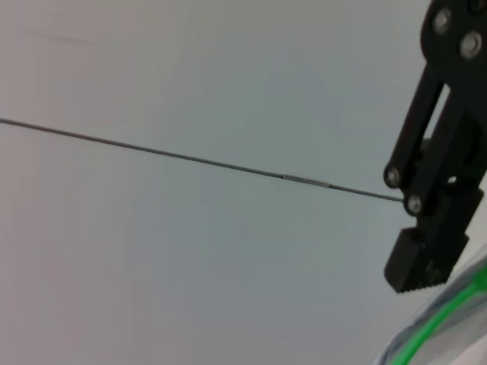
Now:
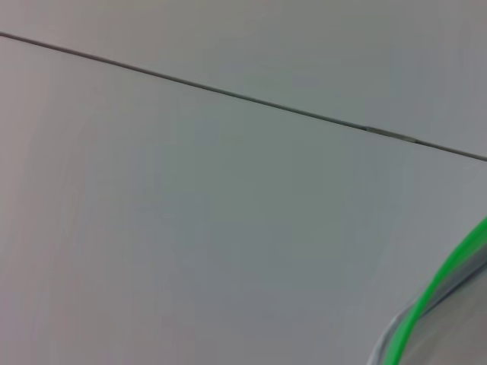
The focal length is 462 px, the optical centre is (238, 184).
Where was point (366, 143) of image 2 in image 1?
[283, 191]
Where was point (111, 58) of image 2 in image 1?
[15, 120]
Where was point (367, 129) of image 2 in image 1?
[283, 177]
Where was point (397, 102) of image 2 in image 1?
[309, 150]
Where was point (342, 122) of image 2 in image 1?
[258, 172]
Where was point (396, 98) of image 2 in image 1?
[308, 146]
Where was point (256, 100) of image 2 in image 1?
[172, 155]
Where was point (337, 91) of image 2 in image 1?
[251, 142]
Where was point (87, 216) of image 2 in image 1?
out of view
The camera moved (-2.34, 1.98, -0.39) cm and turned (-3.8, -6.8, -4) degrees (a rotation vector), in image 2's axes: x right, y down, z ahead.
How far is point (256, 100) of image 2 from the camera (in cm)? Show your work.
Match in image 1: (172, 155)
Lens distortion: small
Corrected for the turn = (172, 155) rotated by (3.8, 6.8, 4) degrees = (230, 122)
Parallax in x = 230 - 256 = -26 px
Pixels from centre = 230 - 238 = -8 px
Depth = (focal length * move right - pixels from centre * move ahead) / parallax = (462 * (-2.34) - (-8) * (-0.39)) / (-26) = (-1081.08 - 3.12) / (-26) = -1084.2 / (-26) = 41.7 cm
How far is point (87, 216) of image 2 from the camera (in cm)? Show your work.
Match in image 1: out of view, so can't triangulate
Depth by eye ≈ 40.8 cm
